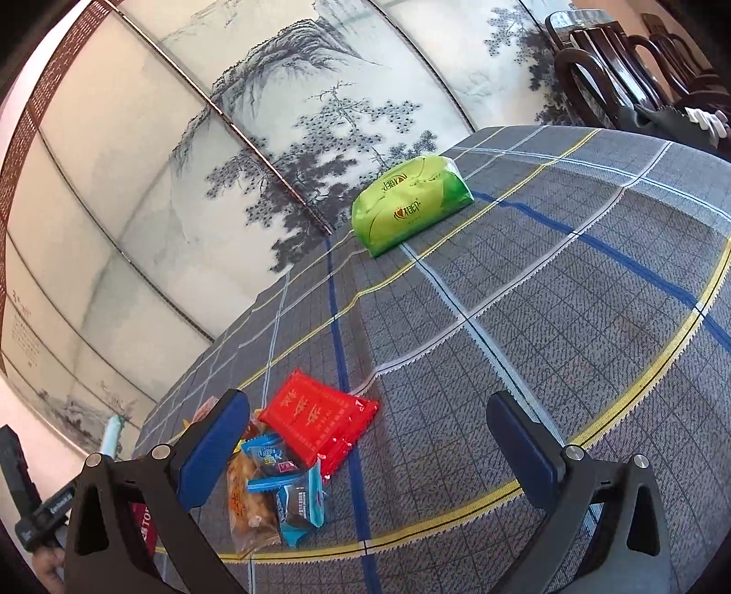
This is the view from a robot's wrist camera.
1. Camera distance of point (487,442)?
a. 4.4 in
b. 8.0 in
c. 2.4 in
a. 4.4 in
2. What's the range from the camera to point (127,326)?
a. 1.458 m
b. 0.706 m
b. 0.706 m
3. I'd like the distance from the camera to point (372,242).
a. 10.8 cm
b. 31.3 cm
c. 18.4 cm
b. 31.3 cm
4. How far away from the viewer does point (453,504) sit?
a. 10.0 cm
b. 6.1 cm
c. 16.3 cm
a. 10.0 cm
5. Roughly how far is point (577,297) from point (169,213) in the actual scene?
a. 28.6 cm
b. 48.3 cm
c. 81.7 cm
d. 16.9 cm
c. 81.7 cm
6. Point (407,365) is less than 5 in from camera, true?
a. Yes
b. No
b. No
